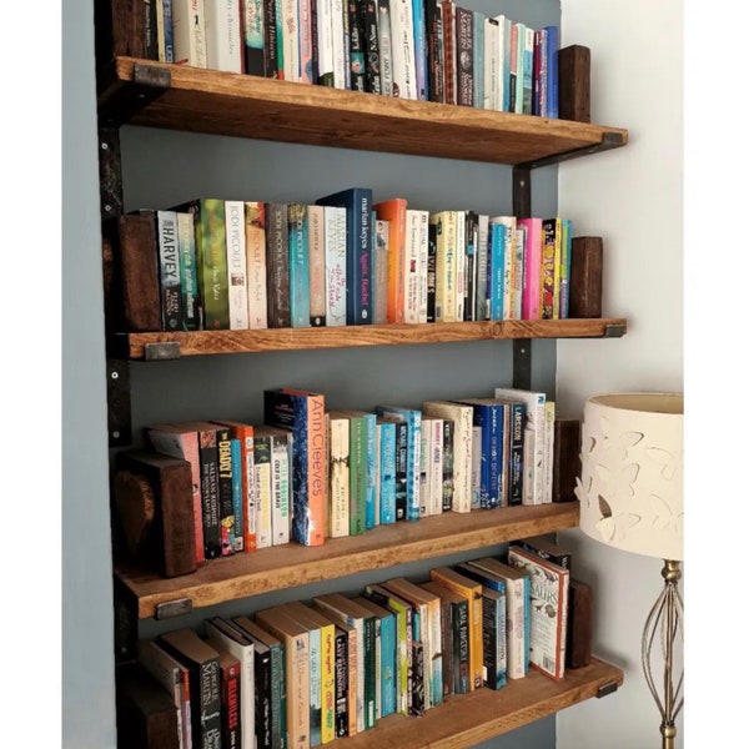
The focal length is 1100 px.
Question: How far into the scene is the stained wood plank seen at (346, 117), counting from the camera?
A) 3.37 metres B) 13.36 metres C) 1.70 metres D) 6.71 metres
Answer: C)

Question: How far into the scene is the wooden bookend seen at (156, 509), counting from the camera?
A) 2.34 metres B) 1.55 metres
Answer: B)

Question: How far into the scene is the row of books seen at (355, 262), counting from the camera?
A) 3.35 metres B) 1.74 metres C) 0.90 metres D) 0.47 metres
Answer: B)

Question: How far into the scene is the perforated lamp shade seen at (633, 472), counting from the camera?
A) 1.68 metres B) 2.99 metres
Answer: A)

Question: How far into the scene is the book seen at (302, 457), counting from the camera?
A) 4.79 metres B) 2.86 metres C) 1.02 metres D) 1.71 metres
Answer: D)

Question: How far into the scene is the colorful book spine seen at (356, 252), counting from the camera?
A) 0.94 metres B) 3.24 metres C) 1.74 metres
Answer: C)

